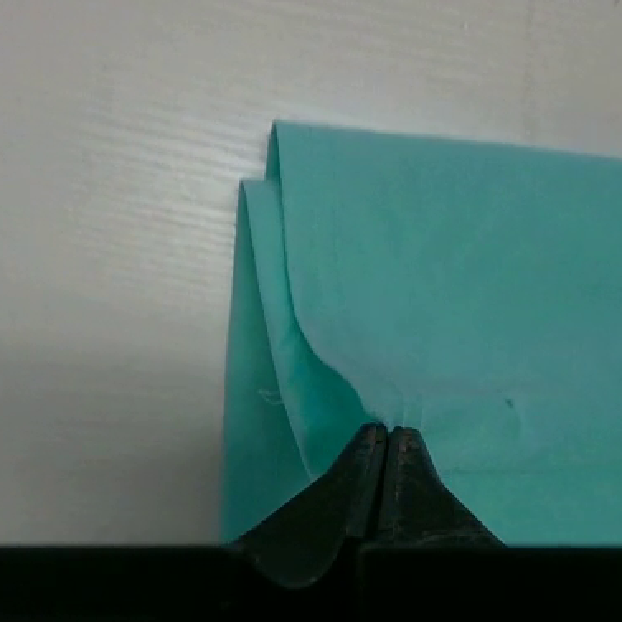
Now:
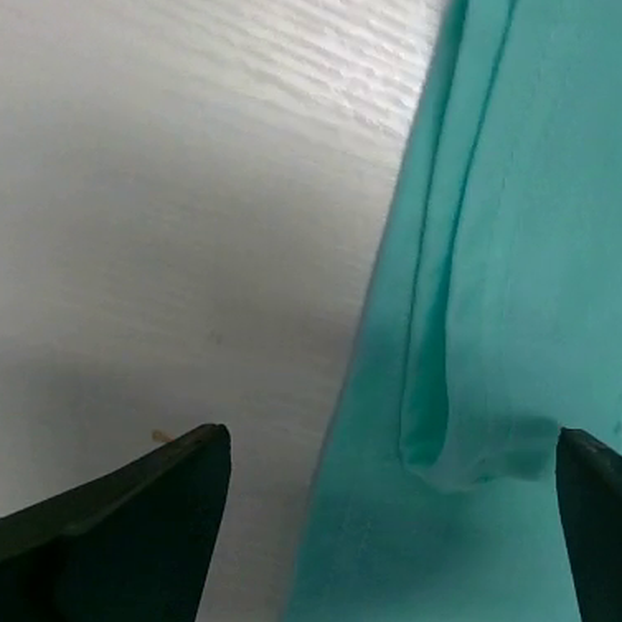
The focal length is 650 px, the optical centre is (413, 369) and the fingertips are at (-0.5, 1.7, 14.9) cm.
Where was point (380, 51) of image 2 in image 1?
[201, 240]
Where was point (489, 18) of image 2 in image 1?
[267, 213]
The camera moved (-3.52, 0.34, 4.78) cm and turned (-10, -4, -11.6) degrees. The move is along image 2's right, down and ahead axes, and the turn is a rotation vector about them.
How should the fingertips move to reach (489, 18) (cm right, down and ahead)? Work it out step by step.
Match in image 1: (267, 213)
Lens distortion: small
Corrected for the turn = (267, 213) rotated by (10, 4, 11.6) degrees = (354, 66)
Parallax in x = 354 − 489 = -135 px
Pixels from centre = 354 − 413 = -59 px
Depth = (focal length × move right − pixels from centre × move ahead) ÷ parallax = (650 × (-3.52) − (-59) × 4.78) ÷ (-135) = (-2288 − (-282.02)) ÷ (-135) = -2005.98 ÷ (-135) = 14.9 cm
Right of the camera = (x − centre x) × depth ÷ focal length = (489 − 413) × 14.9 ÷ 650 = 1.7 cm
Down from the camera = (y − centre y) × depth ÷ focal length = (18 − 369) × 14.9 ÷ 650 = -8.0 cm
From the fingertips = (right, down, depth) − fingertips = (1.7, -8.0, 14.9) − (-0.5, 1.7, 14.9) = (2.2, -9.7, 0.0) cm
Would closing now pinch that exact spot? no
